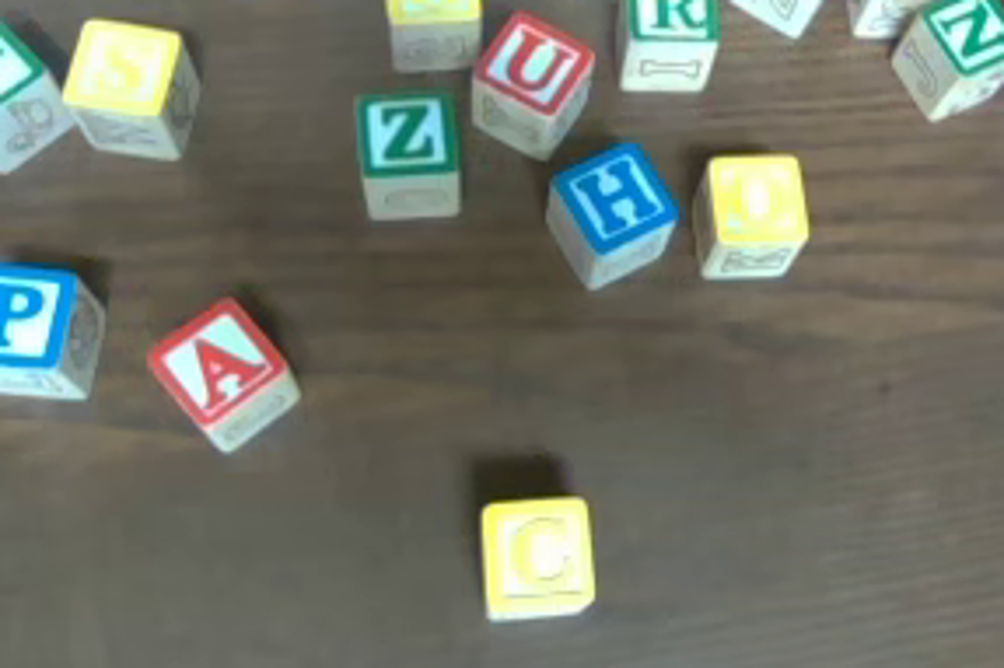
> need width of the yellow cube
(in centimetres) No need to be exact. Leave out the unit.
3
